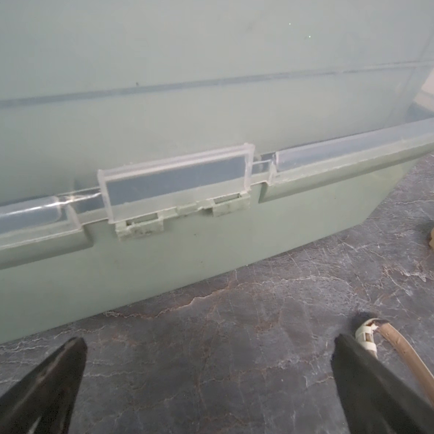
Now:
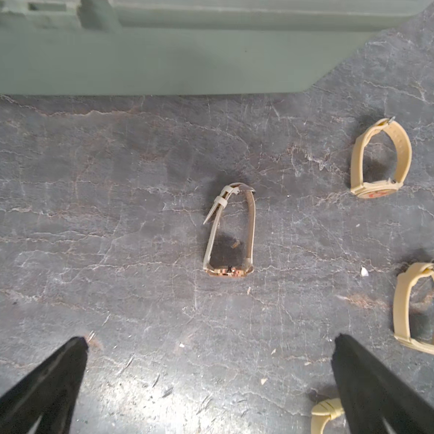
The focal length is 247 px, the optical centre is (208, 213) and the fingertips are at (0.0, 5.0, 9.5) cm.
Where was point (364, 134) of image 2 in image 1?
out of view
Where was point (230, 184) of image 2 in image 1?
[364, 323]
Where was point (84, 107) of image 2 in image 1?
[185, 298]
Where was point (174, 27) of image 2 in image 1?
[297, 190]
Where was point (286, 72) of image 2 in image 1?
[356, 206]
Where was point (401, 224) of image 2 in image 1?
out of view
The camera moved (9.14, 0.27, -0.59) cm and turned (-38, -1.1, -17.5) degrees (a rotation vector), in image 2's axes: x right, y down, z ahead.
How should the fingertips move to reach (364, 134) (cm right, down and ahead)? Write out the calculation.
Match in image 1: out of view, so can't triangulate
Estimated depth ≈ 22.9 cm
Right of the camera ≈ 14.5 cm
Down from the camera ≈ -6.8 cm
Offset = (right, down, depth) − fingertips = (14.5, -6.8, 22.9) − (0.0, 5.0, 9.5) = (14.5, -11.8, 13.4) cm
Between the fingers? no
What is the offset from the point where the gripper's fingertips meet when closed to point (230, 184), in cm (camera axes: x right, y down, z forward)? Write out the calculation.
Match in image 1: (364, 323)
Lens distortion: small
Corrected for the turn = (364, 323) rotated by (38, 1.1, 17.5) degrees = (341, 193)
Shift in x = 341 − 230 = 111 px
Pixels from centre = 341 − 208 = 133 px
Depth = (focal length × move right − pixels from centre × move ahead) ÷ shift = (247 × 9.14 − 133 × (-0.59)) ÷ 111 = (2257.58 − (-78.47)) ÷ 111 = 2336.05 ÷ 111 = 21.0 cm
Right of the camera ≈ 1.9 cm
Down from the camera ≈ -2.3 cm
Offset = (right, down, depth) − fingertips = (1.9, -2.3, 21.0) − (0.0, 5.0, 9.5) = (1.9, -7.3, 11.5) cm
Between the fingers? no
